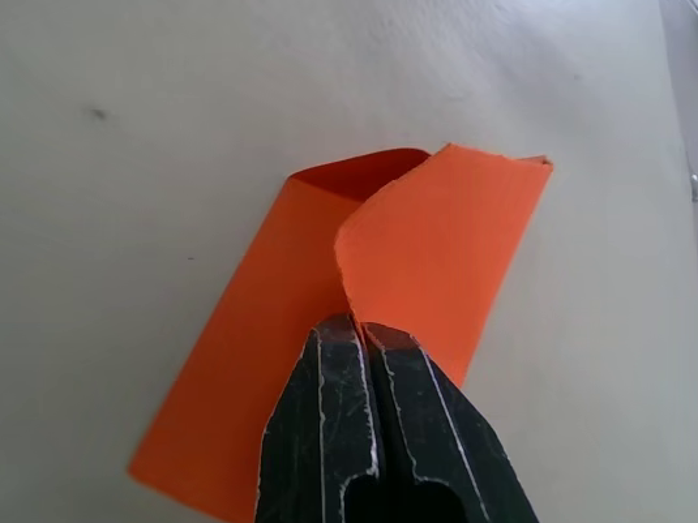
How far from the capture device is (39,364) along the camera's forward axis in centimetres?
9.5

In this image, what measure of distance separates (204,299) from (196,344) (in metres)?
0.011

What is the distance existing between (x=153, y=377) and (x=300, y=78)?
10.1 cm

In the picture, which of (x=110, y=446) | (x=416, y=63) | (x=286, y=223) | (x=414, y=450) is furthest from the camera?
(x=416, y=63)

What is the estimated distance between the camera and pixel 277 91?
152mm

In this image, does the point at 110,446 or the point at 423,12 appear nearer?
the point at 110,446

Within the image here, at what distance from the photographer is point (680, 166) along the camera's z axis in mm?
366

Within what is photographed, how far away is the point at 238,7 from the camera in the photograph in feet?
0.500

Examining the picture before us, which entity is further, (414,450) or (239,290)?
(239,290)

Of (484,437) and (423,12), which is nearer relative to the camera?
(484,437)

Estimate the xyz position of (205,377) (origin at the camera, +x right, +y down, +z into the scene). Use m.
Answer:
(-0.031, 0.025, 0.108)

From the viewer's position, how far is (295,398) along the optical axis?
68 millimetres

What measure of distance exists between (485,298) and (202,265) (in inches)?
3.09

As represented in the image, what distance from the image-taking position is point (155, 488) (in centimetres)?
9.7

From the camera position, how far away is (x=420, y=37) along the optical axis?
211 mm

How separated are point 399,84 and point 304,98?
5.0 cm

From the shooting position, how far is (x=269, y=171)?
0.463ft

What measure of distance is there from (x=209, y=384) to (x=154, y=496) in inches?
0.94

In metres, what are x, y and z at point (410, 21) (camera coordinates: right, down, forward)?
(0.025, -0.097, 0.210)

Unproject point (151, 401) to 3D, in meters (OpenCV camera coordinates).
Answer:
(-0.041, 0.029, 0.104)

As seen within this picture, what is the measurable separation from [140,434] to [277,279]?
4.4 cm

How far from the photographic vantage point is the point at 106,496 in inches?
3.70

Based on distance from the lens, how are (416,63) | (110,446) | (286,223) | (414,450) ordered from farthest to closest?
(416,63)
(286,223)
(110,446)
(414,450)
